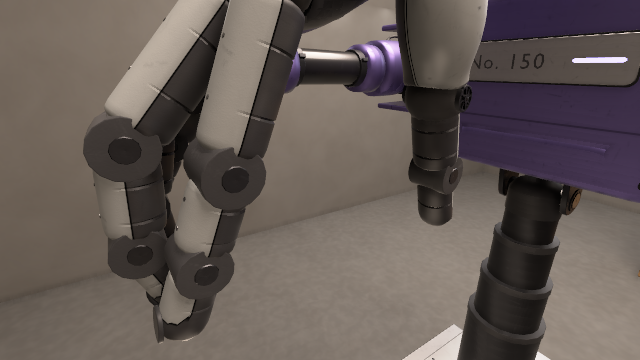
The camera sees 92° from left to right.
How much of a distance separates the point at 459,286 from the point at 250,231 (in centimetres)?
146.1

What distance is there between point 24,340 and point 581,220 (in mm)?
3841

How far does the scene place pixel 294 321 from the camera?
1543 millimetres

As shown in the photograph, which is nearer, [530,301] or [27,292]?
[530,301]

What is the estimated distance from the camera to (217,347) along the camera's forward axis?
1390 millimetres

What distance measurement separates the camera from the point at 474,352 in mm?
796

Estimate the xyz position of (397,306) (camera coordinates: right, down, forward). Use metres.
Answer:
(0.414, 0.675, 1.654)

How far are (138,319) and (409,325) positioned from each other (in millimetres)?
1343

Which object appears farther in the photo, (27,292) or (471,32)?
(27,292)

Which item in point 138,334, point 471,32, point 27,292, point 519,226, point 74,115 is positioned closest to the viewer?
point 471,32

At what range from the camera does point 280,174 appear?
92.26 inches

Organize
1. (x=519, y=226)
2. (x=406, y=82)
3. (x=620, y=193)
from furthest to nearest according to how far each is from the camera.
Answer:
(x=519, y=226) → (x=620, y=193) → (x=406, y=82)

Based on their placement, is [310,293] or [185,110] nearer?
[185,110]

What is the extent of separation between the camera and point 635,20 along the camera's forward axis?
16.23 inches

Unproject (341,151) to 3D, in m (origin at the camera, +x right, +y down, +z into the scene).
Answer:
(0.181, -0.240, 2.607)

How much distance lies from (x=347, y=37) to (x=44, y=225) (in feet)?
7.296

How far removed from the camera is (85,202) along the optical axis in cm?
170.8

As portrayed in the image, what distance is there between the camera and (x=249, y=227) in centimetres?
232.7

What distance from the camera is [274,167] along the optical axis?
90.46 inches

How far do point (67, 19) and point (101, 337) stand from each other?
4.904 ft

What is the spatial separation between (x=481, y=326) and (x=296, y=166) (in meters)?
1.800

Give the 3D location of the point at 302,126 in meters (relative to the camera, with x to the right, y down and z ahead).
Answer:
(-0.132, -0.402, 2.329)

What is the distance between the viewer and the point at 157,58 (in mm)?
128
